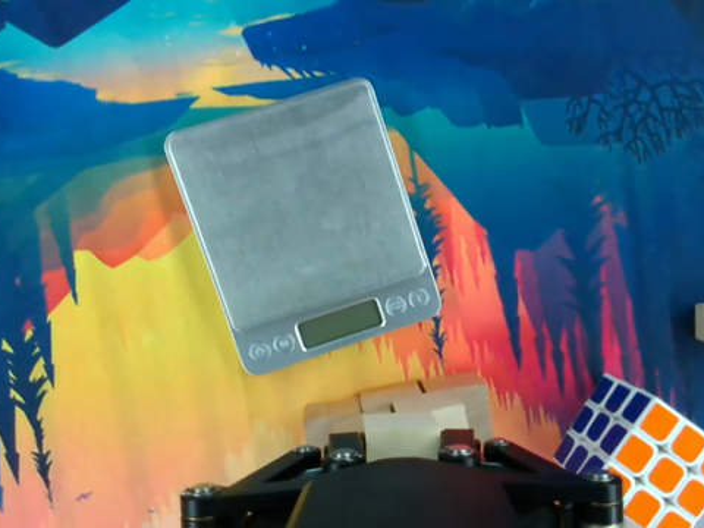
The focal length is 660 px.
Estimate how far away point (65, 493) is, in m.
0.341
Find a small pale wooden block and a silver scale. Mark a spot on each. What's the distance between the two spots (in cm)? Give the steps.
Small pale wooden block: pixel (379, 398), depth ≈ 33.5 cm
Silver scale: pixel (291, 181), depth ≈ 32.7 cm
Gap in the image plane ≈ 11.7 cm
Depth gap = 33.5 - 32.7 = 0.8 cm
Straight-line distance = √(gap in the image plane² + depth gap²) = √(11.7² + 0.8²) = 11.7 cm
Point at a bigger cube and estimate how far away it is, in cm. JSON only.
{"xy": [629, 437], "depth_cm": 31.1}
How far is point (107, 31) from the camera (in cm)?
32.7
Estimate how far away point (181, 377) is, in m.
0.342
